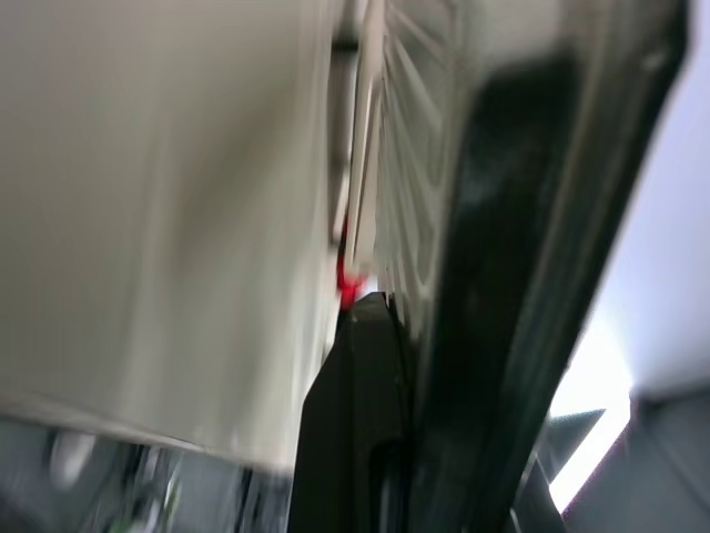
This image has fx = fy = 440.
**Question:** Where along the depth axis is the surface at column 395, row 409, counting from the camera (metres)?
**Answer:** Around 0.063 metres.

**Question:** Need the farther of the surface at column 564, row 225 and the surface at column 479, row 19 from the camera.
**Answer:** The surface at column 479, row 19.

**Question:** Depth reading at the surface at column 494, row 69 (metres)?
**Answer:** Around 0.055 metres.

**Question:** distance from camera to the surface at column 540, row 43 (metres)?
**Answer:** Around 0.056 metres.

**Question:** How far away does the surface at column 391, row 373 sit from the point where this was shot (metres)?
**Answer:** Around 0.065 metres.

**Question:** How far away from the viewer does the surface at column 602, row 103 sit (metres)?
**Answer:** Around 0.042 metres.

**Question:** Please estimate how far the surface at column 494, row 69 lies from the surface at column 395, row 409. Answer in metres.
**Answer:** Around 0.048 metres.

